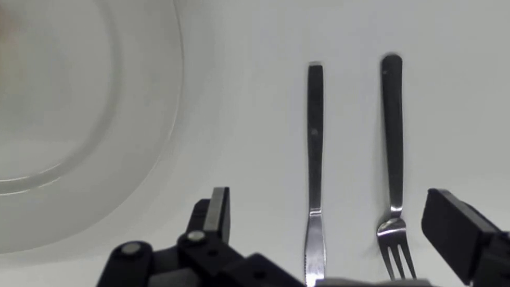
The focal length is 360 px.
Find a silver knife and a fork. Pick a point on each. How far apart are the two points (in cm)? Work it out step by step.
Silver knife: pixel (314, 244), depth ≈ 28.5 cm
Fork: pixel (391, 233), depth ≈ 28.8 cm
Offset across the image ≈ 6.3 cm
Depth offset = 28.8 − 28.5 = 0.3 cm
Distance = √(offset across the image² + depth offset²) = √(6.3² + 0.3²) = 6.3 cm
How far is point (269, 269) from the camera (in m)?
0.092
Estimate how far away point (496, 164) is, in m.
0.287
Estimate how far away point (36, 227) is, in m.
0.237
